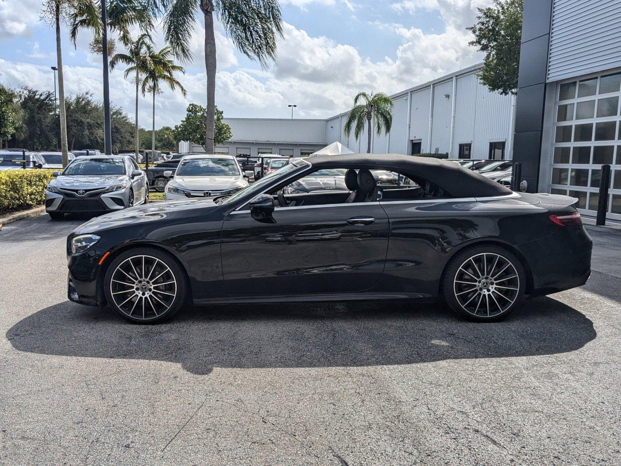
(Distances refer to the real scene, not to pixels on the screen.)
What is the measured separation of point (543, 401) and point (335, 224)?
217cm

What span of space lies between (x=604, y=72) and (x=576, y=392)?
12.1 metres

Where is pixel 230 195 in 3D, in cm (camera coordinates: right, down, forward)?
(-79, -38, 555)

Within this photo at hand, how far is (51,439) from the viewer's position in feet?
9.51

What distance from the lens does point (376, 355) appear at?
4.14 metres

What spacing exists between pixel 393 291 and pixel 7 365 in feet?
9.98

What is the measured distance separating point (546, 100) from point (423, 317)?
39.9 ft

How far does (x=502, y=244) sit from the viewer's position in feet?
16.0

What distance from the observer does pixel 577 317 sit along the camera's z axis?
5105 mm

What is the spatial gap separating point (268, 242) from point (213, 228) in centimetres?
49

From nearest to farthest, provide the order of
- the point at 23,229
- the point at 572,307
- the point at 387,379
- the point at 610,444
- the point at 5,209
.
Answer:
the point at 610,444 < the point at 387,379 < the point at 572,307 < the point at 23,229 < the point at 5,209

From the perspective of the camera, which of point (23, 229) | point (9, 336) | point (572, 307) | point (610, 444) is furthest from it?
point (23, 229)

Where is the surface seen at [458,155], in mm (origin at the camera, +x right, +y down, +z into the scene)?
(9046, -4743, 34094)

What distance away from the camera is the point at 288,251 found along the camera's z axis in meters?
4.78

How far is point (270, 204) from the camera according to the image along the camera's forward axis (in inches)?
188

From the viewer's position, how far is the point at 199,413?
10.5ft

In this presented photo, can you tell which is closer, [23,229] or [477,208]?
[477,208]

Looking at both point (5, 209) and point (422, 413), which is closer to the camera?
point (422, 413)

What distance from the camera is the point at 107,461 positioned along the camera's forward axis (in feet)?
8.84

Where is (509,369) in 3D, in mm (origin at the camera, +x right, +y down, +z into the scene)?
(1388, 947, 3875)

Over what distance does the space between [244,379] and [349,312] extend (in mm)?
1812

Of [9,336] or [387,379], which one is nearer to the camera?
[387,379]

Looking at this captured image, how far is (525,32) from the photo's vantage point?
15.9 metres
